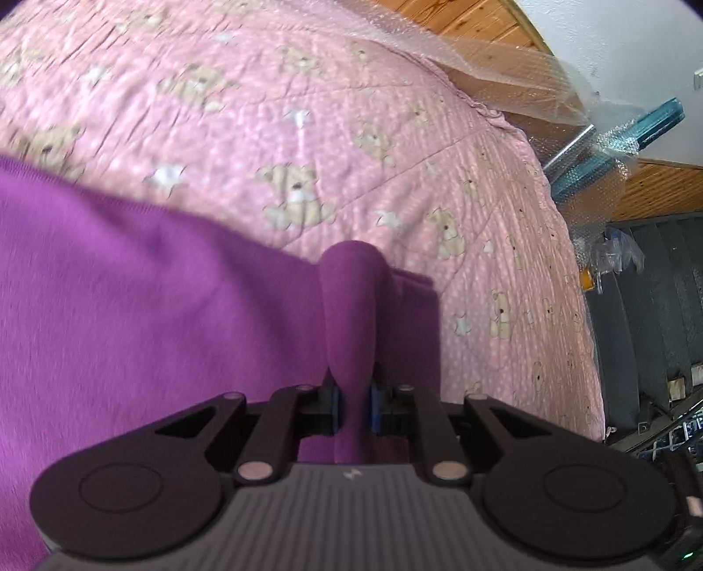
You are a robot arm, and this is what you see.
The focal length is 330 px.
Camera-to-purple garment seen at [132, 299] range? In centimetres, please. Use a full sentence.
Answer: The depth at the purple garment seen at [132, 299] is 12.4 centimeters.
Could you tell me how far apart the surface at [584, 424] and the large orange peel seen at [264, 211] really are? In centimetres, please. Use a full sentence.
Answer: I can't answer that: there isn't a large orange peel in the photo.
